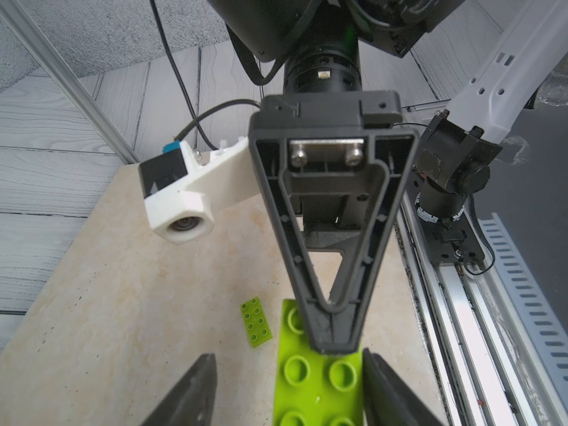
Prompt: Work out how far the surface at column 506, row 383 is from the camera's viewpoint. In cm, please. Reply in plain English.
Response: It's 25.9 centimetres away.

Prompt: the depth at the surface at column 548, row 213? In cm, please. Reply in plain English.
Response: It's about 37.2 centimetres away.

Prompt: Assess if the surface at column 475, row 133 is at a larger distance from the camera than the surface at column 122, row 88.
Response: no

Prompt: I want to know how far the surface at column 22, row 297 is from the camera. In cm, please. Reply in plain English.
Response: 43.9 centimetres.

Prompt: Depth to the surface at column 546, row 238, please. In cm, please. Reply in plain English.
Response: The camera is 34.9 centimetres from the surface at column 546, row 238.

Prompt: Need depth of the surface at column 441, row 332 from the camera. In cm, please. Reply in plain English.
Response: Estimated at 30.3 centimetres.

